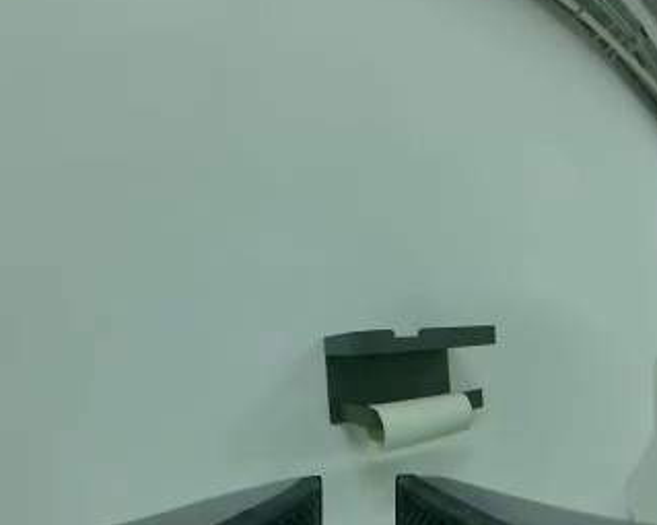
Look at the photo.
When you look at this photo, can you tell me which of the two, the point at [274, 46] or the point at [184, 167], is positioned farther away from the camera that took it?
The point at [274, 46]
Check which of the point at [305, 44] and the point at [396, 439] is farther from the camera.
The point at [305, 44]
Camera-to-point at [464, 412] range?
273 mm
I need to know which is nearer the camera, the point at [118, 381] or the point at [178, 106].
The point at [118, 381]
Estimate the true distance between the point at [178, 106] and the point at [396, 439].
461 mm
